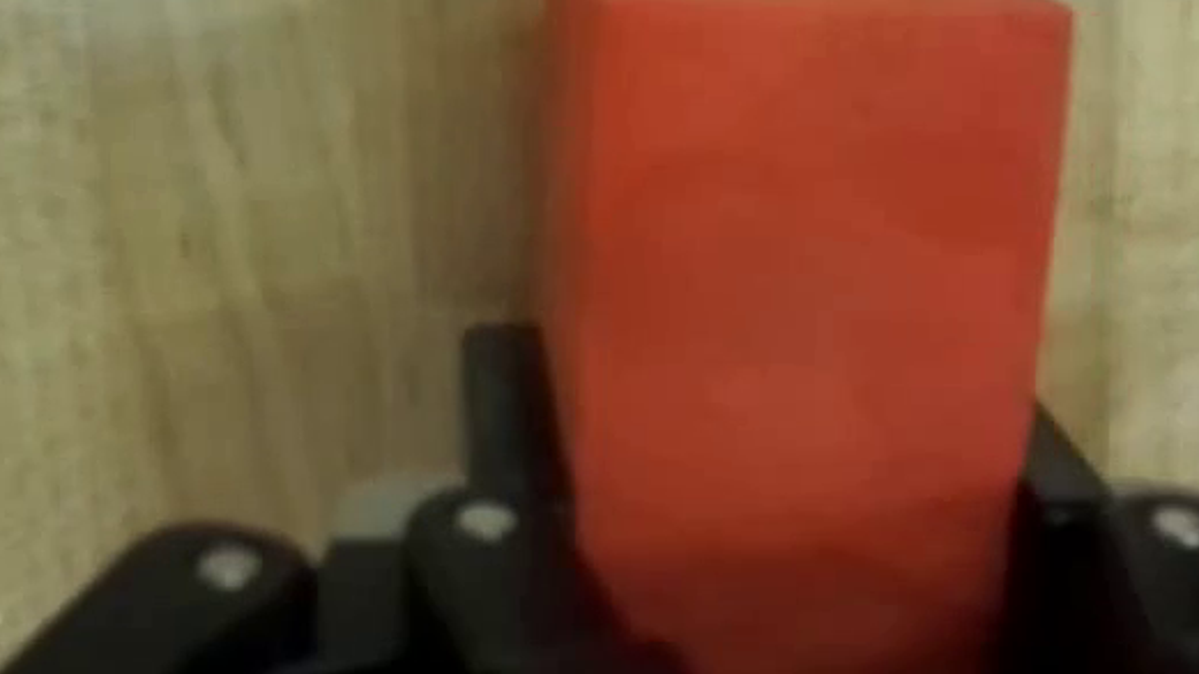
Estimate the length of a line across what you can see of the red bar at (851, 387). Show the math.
True size ~ 3.9 cm
Opposite edges: (555, 377), (1031, 394)
Size in the image = sqrt((1031 - 555)**2 + (394 - 377)**2) = 476 px
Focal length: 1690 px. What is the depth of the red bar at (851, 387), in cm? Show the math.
Distance from the camera = focal length * true size / size in the image = 1690 * 3.9 / 476 = 13.8 cm
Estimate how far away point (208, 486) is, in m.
0.184
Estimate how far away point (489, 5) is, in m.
0.174
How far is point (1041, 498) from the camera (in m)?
0.135
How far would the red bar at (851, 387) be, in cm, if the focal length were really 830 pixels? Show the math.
Distance from the camera = focal length * true size / size in the image = 830 * 3.9 / 476 = 6.8 cm
